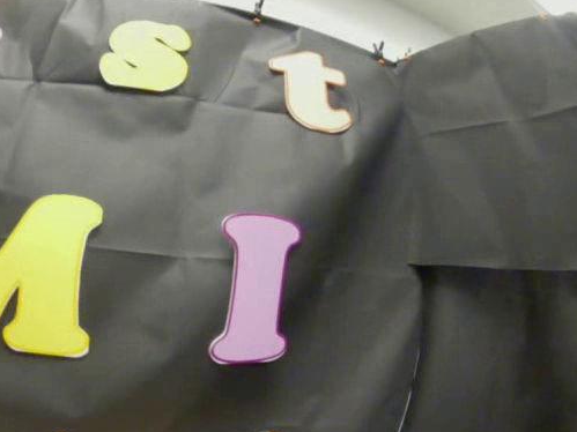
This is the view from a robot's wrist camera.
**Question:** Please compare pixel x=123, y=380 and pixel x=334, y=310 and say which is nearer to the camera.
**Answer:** pixel x=123, y=380

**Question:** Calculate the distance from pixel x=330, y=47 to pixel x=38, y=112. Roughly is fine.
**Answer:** 101 centimetres

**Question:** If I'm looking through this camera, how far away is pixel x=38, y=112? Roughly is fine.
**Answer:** 64 centimetres

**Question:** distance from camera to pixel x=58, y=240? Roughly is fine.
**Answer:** 59 centimetres

